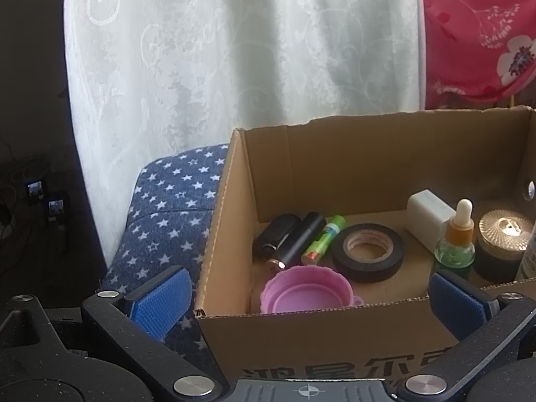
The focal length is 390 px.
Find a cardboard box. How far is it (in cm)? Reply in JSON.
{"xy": [320, 338], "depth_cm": 18.9}
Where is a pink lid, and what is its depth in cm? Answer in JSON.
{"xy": [307, 288], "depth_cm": 32.4}
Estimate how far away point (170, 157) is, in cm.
57.4
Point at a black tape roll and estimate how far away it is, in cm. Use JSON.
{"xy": [367, 248], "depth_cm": 37.0}
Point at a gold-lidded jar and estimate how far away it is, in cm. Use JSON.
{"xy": [505, 235], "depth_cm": 31.2}
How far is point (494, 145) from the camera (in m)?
0.38
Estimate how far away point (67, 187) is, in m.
1.37
